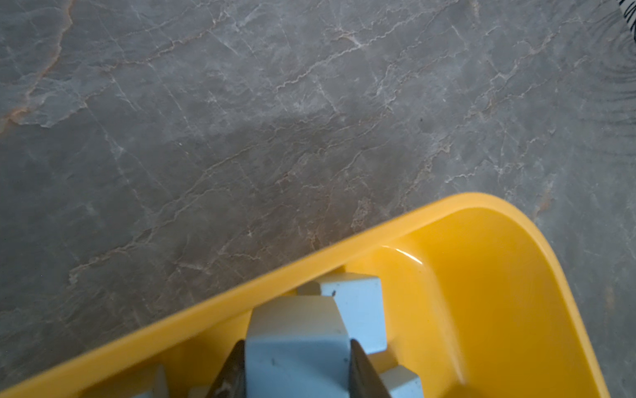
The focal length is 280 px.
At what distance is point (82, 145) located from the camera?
11.3 centimetres

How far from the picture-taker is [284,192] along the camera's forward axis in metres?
0.149

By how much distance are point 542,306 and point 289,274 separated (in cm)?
12.3

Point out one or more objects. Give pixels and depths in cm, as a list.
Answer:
- blue block (295, 367): 8.0 cm

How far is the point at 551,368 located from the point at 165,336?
6.51 inches

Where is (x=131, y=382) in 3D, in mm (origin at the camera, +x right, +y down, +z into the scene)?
(-65, 60, 94)

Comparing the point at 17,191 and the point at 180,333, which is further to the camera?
the point at 17,191

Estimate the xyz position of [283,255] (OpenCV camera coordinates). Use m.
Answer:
(-0.019, 0.027, 0.144)

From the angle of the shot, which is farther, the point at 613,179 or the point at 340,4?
the point at 613,179

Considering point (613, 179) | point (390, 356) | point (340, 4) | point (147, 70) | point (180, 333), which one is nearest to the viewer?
point (180, 333)

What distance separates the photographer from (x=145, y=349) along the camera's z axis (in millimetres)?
61

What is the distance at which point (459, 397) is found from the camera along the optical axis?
175 mm

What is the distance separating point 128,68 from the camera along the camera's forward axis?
12.4 cm

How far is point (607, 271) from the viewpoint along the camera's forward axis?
0.873 feet

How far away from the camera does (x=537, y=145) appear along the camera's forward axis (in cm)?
25.2

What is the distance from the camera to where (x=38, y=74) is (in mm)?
109
